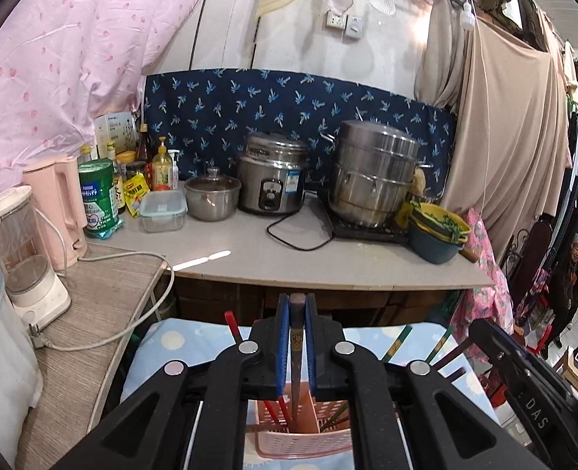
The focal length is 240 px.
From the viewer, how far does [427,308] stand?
83.6 centimetres

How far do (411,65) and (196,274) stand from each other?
1322mm

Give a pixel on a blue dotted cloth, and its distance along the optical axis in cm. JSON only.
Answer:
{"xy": [170, 342], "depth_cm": 38.6}

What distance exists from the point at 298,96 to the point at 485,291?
1116 millimetres

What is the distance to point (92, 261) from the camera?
16.91 inches

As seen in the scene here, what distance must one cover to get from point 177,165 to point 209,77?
42.6cm

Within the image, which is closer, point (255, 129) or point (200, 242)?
point (200, 242)

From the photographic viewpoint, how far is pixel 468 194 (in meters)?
0.939

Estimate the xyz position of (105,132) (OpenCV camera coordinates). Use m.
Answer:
(-0.678, -0.375, 0.645)

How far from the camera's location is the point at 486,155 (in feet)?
2.723

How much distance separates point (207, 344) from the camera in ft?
1.314

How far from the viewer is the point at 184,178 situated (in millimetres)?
1040

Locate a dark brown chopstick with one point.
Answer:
(296, 359)

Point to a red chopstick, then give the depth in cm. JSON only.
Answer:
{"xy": [232, 325], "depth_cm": 19.7}

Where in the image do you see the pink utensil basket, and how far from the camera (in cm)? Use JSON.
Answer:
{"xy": [296, 441], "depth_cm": 18.6}

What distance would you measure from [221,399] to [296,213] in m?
0.854

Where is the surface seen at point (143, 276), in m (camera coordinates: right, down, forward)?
(-0.303, 0.086, 0.434)

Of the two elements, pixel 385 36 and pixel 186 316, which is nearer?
pixel 186 316

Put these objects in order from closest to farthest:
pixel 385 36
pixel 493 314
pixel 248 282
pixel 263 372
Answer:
pixel 263 372 < pixel 248 282 < pixel 493 314 < pixel 385 36

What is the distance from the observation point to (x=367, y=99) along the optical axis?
0.882 m

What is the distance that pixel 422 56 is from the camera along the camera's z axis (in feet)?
2.806
